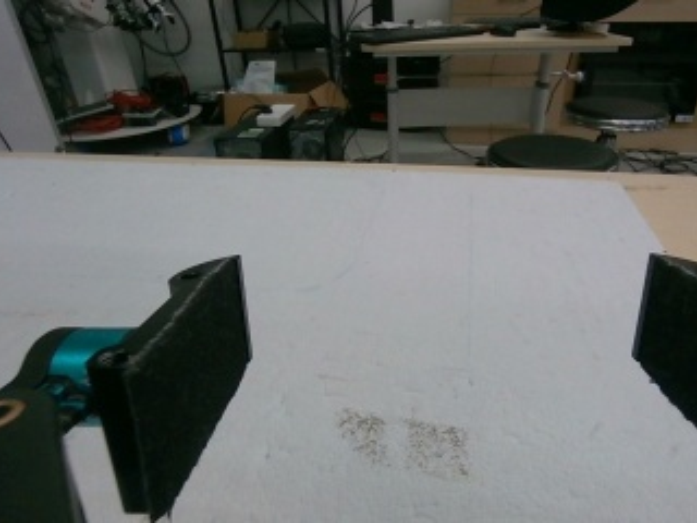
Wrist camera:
Operator: Point column 131, row 90 vs point column 218, row 443: is the first one nearer the camera? Answer yes or no.
Robot: no
Operator: Point column 480, row 83 vs point column 181, row 40: is the first one nearer the camera? Answer yes or no.
Robot: yes
Operator: Point column 114, row 125 vs point column 234, row 284: is the first one nearer the camera? Answer yes or no.
Robot: no
Operator: Let me check the distance from point column 131, row 90 to point column 234, row 284. In m, please. Digits only.
Robot: 3.22
Operator: Tell me how far it is between point column 480, row 83 and point column 218, row 443. In m, please. Digits only.
Robot: 2.52
Operator: From where this photo was taken, how far away is point column 295, row 101, in m? Digits only.
Robot: 2.50
